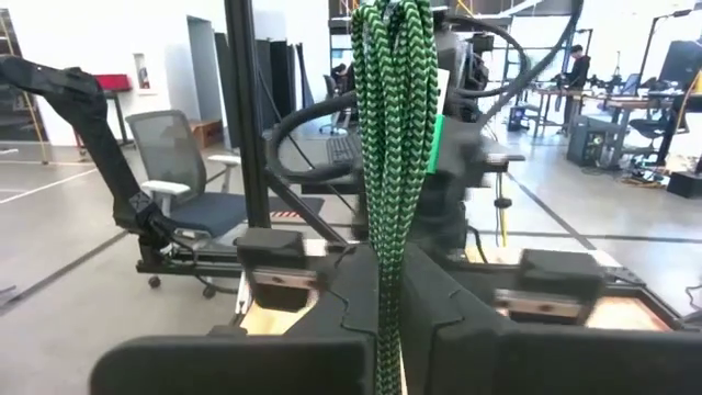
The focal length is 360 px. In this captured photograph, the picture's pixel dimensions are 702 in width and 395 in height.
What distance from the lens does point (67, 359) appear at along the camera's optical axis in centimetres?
163.4

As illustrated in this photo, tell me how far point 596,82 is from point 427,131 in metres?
5.819

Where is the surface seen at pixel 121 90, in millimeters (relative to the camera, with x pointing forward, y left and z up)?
(5202, 3356, 1625)

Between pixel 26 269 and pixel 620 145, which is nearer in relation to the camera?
pixel 26 269

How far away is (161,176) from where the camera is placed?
2.005 m

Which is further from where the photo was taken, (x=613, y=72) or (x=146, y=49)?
(x=146, y=49)

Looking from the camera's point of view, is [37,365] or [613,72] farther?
[613,72]

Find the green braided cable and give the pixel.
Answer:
[392, 165]

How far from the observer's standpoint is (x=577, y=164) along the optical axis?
476.8 cm

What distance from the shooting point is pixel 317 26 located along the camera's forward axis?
5324 mm

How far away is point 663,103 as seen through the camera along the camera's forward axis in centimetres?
379.3

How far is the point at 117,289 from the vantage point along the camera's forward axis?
215.5cm

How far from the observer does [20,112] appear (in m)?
5.243

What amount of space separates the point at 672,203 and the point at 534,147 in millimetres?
2186

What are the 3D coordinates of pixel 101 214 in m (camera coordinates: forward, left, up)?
(3.232, 2.266, -0.128)

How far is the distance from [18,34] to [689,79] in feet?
26.233

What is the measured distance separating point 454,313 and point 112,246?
3.185 meters

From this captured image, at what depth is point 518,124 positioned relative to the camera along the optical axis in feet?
18.651
